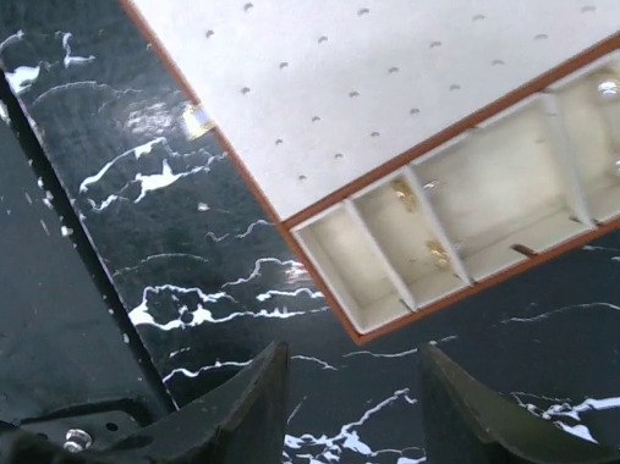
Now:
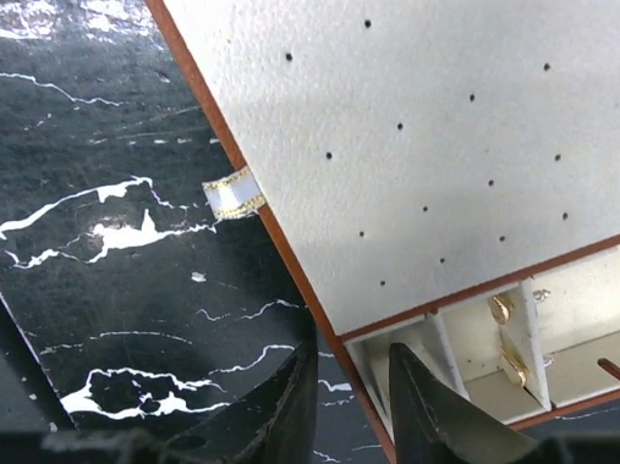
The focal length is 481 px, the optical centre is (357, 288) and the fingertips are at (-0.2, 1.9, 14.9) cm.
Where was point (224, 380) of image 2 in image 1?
[234, 291]
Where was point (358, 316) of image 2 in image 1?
[293, 204]
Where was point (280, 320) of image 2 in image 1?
[263, 237]
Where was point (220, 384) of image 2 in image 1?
[232, 295]
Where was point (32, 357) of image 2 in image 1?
[108, 279]
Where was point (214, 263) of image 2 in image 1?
[212, 194]
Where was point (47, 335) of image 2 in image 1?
[115, 260]
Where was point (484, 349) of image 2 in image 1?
[418, 247]
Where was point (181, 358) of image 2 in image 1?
[202, 274]
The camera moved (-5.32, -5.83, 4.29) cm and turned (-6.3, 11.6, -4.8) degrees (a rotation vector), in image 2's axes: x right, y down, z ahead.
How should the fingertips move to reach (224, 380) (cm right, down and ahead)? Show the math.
Same point in image 1: (234, 291)
Lens distortion: small
Without the rotation = (234, 291) rotated by (6.3, -11.6, 4.8) degrees = (124, 220)
Shift in y = 220 - 380 = -160 px
Pixels from centre = 220 - 288 = -68 px
Depth = (focal length × move down - pixels from centre × move ahead) / shift = (481 × (-5.83) - (-68) × 4.29) / (-160) = (-2804.23 - (-291.72)) / (-160) = -2512.51 / (-160) = 15.7 cm
Right of the camera = (x - centre x) × depth / focal length = (224 - 357) × 15.7 / 481 = -4.3 cm
Down from the camera = (y - centre y) × depth / focal length = (380 - 288) × 15.7 / 481 = 3.0 cm
Offset = (right, down, depth) - fingertips = (-4.3, 3.0, 15.7) - (-0.2, 1.9, 14.9) = (-4.1, 1.1, 0.8) cm
Between the fingers? maybe
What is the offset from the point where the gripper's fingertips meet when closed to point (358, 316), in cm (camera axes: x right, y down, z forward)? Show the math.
Same point in image 1: (293, 204)
Lens distortion: small
Without the rotation = (293, 204) rotated by (6.3, -11.6, 4.8) degrees = (197, 133)
Shift in y = 133 - 316 = -183 px
Pixels from centre = 133 - 288 = -155 px
Depth = (focal length × move down - pixels from centre × move ahead) / shift = (481 × (-5.83) - (-155) × 4.29) / (-183) = (-2804.23 - (-664.95)) / (-183) = -2139.28 / (-183) = 11.7 cm
Right of the camera = (x - centre x) × depth / focal length = (358 - 357) × 11.7 / 481 = 0.0 cm
Down from the camera = (y - centre y) × depth / focal length = (316 - 288) × 11.7 / 481 = 0.7 cm
Offset = (right, down, depth) - fingertips = (0.0, 0.7, 11.7) - (-0.2, 1.9, 14.9) = (0.2, -1.2, -3.2) cm
Between the fingers? no
